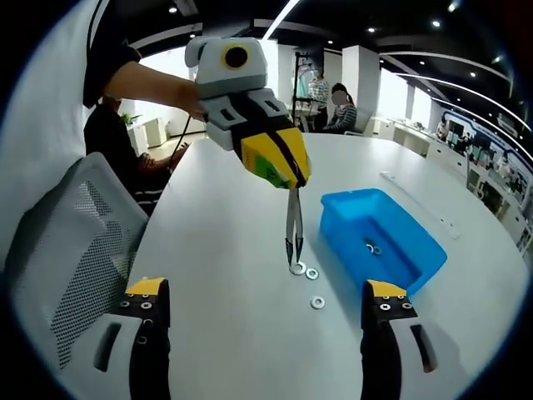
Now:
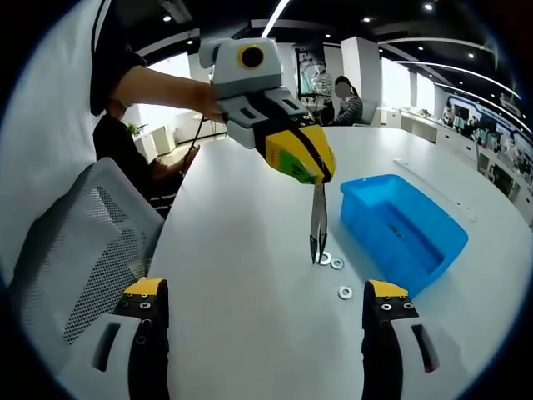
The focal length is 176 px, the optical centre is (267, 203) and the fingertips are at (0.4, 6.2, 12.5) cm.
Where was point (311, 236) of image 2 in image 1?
[287, 240]
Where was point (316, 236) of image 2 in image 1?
[291, 240]
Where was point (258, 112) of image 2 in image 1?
[238, 114]
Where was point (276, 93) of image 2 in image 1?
[259, 94]
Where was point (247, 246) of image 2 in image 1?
[227, 248]
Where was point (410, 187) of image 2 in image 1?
[392, 202]
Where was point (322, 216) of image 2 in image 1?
[297, 220]
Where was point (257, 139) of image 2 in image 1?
[235, 141]
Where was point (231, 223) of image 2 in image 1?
[213, 225]
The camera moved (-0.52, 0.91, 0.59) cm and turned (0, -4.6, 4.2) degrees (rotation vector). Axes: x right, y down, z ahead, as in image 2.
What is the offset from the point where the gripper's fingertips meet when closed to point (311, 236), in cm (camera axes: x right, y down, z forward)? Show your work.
Same point in image 1: (287, 240)
Lens distortion: small
Without the rotation = (287, 240) rotated by (0, 4.6, -4.2) degrees = (304, 238)
Disparity in x = 304 - 311 = -7 px, too small to triangulate
Depth by eye ≈ 15.7 cm
Right of the camera = (x - centre x) * depth / focal length = (311 - 267) * 15.7 / 176 = 3.9 cm
Down from the camera = (y - centre y) * depth / focal length = (236 - 203) * 15.7 / 176 = 2.9 cm
Offset = (right, down, depth) - fingertips = (3.9, 2.9, 15.7) - (0.4, 6.2, 12.5) = (3.5, -3.3, 3.2) cm
Between the fingers? no
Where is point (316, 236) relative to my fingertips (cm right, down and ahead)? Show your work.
Same point in image 1: (291, 240)
Lens distortion: small
Without the rotation = (291, 240) rotated by (0, 4.6, -4.2) degrees = (308, 238)
Disparity in x = 308 - 316 = -8 px, too small to triangulate
Depth by eye ≈ 15.3 cm
Right of the camera = (x - centre x) * depth / focal length = (316 - 267) * 15.3 / 176 = 4.3 cm
Down from the camera = (y - centre y) * depth / focal length = (236 - 203) * 15.3 / 176 = 2.9 cm
Offset = (right, down, depth) - fingertips = (4.3, 2.9, 15.3) - (0.4, 6.2, 12.5) = (3.9, -3.3, 2.8) cm
Between the fingers? no
